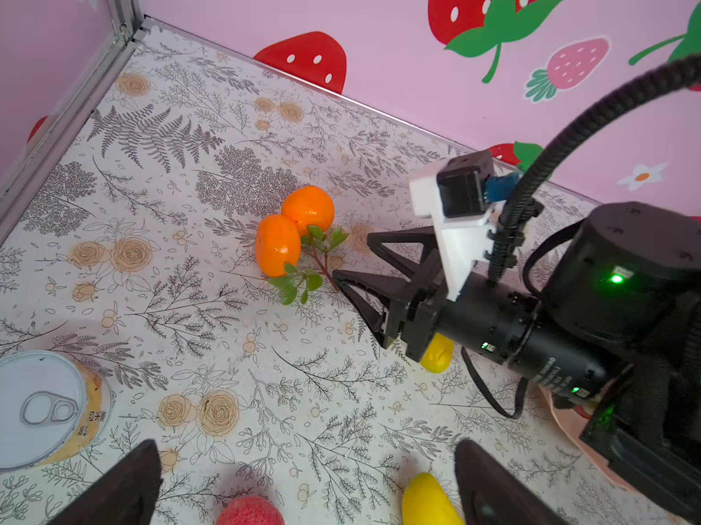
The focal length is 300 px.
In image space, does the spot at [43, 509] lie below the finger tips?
yes
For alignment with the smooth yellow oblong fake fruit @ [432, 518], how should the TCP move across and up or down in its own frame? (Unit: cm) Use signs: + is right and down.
10.8, 20.8
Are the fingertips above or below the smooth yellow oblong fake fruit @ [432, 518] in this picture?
above
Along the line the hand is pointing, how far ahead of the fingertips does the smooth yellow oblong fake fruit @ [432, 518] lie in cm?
8.7
